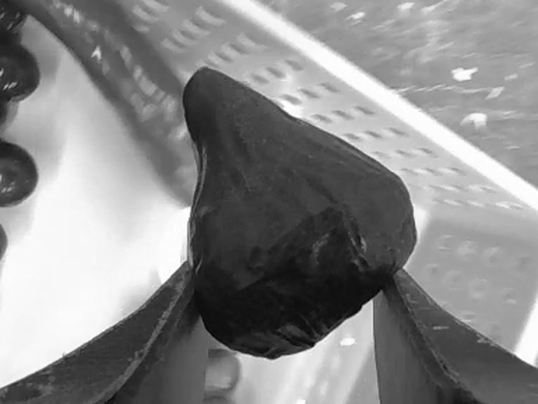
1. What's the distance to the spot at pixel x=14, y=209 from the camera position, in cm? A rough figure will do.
23
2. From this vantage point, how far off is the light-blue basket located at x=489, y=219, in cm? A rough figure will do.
25
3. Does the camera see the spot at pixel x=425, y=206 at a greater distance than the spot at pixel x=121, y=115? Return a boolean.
true
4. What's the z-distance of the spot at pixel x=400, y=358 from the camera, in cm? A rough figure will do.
11
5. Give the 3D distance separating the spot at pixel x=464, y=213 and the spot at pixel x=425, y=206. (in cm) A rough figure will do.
2
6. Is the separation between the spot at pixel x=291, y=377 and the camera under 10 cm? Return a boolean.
false
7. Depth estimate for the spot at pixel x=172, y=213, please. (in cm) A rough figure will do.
25
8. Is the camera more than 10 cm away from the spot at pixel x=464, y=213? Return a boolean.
true
